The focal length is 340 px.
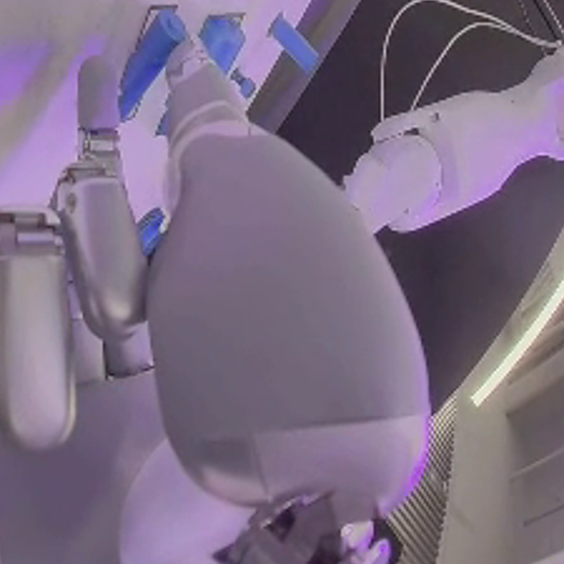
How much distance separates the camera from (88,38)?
0.331 ft

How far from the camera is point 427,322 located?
45.56 inches

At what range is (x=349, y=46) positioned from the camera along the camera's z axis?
690mm

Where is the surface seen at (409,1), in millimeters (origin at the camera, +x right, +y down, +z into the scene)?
(307, -436, 614)

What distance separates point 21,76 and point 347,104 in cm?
75.3

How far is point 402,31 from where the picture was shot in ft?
2.116

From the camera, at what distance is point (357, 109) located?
0.745m

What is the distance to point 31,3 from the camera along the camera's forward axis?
0.222 feet

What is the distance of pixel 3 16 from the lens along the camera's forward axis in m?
0.062

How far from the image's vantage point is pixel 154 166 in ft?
0.822

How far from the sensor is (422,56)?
2.152 feet

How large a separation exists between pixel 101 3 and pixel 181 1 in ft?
0.172

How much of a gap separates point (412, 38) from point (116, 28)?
71.7cm

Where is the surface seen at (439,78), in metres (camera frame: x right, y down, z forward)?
(0.363, -0.314, 0.666)

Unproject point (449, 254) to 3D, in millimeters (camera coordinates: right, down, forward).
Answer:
(531, -43, 1054)
